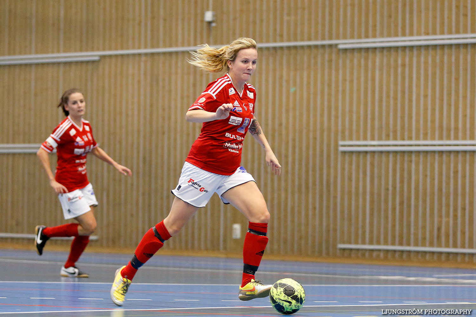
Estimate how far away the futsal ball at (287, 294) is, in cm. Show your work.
Edge pixels: (287, 278), (287, 314)
Real span ≈ 22.7 cm
Span in pixels = 314 − 278 = 36 px
Focal length ≈ 1290 px
Depth = focal length × real span / span in pixels = 1290 × 22.7 / 36 = 813.4 cm
